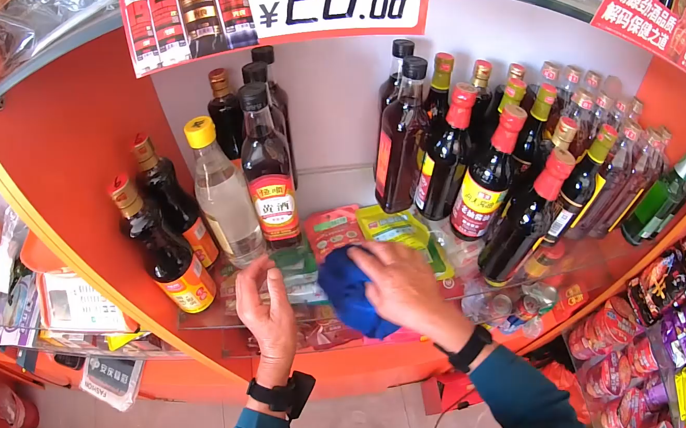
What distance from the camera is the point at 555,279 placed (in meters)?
0.795

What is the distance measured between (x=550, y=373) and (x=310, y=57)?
1.298 meters

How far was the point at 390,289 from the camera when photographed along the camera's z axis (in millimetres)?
384

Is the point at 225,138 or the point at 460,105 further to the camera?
the point at 225,138

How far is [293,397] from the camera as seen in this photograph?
390 millimetres

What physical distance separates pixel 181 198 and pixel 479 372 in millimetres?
432

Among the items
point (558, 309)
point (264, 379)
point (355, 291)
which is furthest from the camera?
point (558, 309)

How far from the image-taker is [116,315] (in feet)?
1.212

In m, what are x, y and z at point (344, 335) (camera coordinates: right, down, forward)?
(0.001, 0.297, 0.745)

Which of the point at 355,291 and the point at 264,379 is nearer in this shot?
the point at 264,379

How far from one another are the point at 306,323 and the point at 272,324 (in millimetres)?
397

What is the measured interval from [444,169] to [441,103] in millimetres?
107

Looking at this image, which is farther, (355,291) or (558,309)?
(558,309)

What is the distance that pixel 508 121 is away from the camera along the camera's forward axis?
13.17 inches

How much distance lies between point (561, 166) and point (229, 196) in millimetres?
386

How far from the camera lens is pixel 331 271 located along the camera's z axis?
17.49 inches

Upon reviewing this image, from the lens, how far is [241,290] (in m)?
0.369

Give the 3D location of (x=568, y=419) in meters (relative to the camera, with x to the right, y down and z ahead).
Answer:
(0.244, 0.221, 0.225)

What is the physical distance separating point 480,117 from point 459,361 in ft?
1.198

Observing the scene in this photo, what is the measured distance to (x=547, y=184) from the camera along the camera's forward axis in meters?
0.310

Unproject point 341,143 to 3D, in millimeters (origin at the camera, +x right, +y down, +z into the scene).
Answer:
(-3, -123, 551)

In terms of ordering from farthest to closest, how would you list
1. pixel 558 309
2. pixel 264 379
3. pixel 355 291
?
pixel 558 309 > pixel 355 291 > pixel 264 379

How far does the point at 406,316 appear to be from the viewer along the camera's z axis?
14.53 inches
